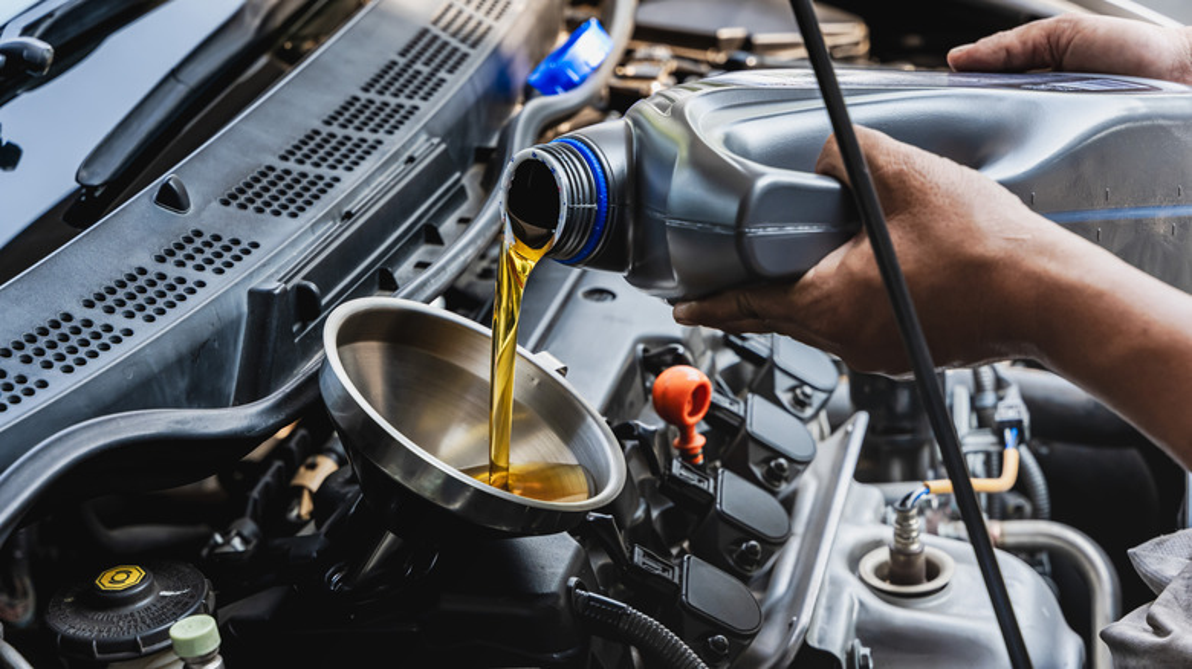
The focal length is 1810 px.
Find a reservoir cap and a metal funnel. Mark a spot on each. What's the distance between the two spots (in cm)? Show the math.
Reservoir cap: pixel (126, 610), depth ≈ 67.3 cm
Metal funnel: pixel (445, 420), depth ≈ 75.6 cm
Offset in the image plane ≈ 13.0 cm
Depth offset = 75.6 - 67.3 = 8.3 cm
Distance = √(offset in the image plane² + depth offset²) = √(13.0² + 8.3²) = 15.4 cm
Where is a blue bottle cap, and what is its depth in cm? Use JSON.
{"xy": [573, 60], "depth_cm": 103.2}
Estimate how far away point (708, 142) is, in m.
0.672
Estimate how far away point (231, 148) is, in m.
0.834
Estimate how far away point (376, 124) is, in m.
0.893
